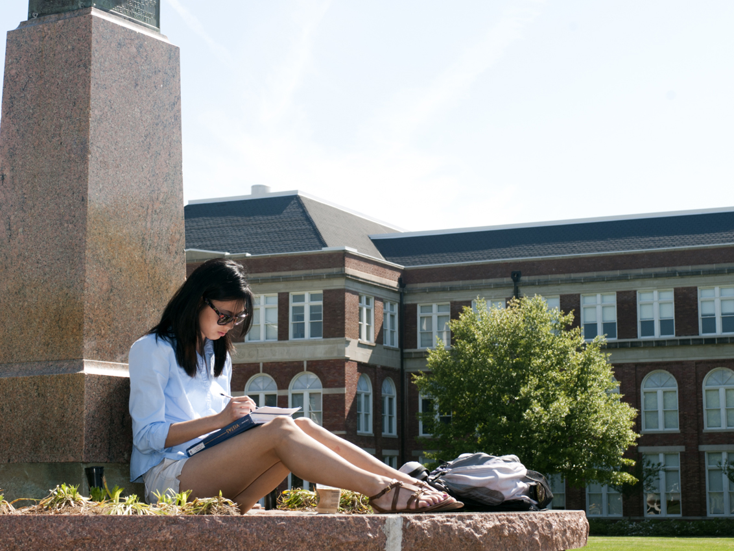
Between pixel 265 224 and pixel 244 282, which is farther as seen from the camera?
pixel 265 224

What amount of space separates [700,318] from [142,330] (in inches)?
1737

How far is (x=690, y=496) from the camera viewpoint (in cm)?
4756

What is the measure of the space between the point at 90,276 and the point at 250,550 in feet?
8.10

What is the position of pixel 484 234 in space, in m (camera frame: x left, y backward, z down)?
(-5.17, -54.84, -1.81)

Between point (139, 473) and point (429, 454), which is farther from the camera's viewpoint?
point (429, 454)

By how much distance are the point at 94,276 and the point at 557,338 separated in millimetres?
35069

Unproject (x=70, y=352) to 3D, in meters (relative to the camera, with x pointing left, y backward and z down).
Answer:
(1.61, -6.78, 0.42)

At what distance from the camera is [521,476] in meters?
6.19

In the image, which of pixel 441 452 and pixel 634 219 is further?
pixel 634 219

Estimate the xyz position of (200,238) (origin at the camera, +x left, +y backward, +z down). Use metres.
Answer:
(7.44, -55.43, -1.65)

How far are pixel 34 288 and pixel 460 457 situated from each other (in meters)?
2.56

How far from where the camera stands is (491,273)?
51.8 metres

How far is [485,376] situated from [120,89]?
33555 mm

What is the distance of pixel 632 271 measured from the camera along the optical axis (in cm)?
4978

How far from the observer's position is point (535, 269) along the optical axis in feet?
168

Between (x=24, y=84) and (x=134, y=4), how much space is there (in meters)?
0.85

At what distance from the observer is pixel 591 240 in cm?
5254

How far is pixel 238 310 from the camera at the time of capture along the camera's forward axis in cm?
634

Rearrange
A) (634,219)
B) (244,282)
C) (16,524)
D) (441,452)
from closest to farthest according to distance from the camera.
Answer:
1. (16,524)
2. (244,282)
3. (441,452)
4. (634,219)

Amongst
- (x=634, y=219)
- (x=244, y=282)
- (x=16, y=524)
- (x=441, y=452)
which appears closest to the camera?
(x=16, y=524)

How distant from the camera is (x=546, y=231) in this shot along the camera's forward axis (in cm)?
5417

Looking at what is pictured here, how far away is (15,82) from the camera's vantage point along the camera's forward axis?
7.27 m
